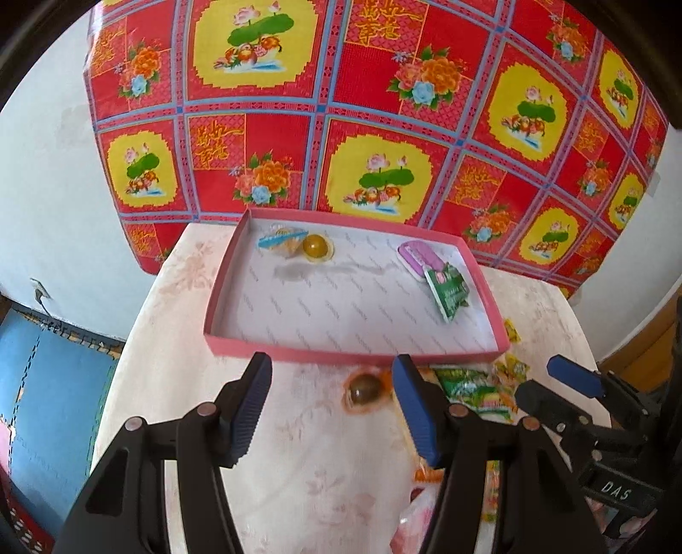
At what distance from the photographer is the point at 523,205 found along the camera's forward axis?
0.26 metres

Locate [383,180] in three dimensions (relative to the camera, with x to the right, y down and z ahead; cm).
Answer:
(5.8, -12.1, 26.4)

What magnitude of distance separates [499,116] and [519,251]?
0.714ft

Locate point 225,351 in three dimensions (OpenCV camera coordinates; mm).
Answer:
(-84, 49, 193)

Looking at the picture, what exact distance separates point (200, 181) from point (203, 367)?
0.682 ft

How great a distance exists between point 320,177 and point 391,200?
0.09 metres

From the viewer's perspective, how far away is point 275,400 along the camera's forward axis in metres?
0.18

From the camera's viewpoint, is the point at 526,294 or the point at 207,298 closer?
the point at 207,298

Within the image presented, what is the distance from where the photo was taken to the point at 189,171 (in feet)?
0.81

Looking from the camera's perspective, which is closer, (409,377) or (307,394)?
(409,377)

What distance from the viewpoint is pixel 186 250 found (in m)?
0.27

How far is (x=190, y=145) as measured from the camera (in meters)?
0.22

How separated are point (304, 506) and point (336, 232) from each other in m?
0.28

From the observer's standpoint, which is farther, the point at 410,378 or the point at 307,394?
the point at 307,394

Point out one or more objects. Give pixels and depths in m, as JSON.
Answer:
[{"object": "purple packet", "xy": [415, 255], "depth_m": 0.293}, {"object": "blue-edged packet", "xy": [279, 240], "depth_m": 0.249}, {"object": "brown jelly cup", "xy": [362, 390], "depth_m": 0.189}, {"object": "pink tray", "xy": [353, 356], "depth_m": 0.191}, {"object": "green packet", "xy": [448, 292], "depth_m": 0.244}, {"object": "red patterned cloth", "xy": [383, 106], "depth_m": 0.199}]

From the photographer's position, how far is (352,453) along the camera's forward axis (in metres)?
0.17

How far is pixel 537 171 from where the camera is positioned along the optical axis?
0.727ft

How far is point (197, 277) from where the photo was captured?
0.804ft
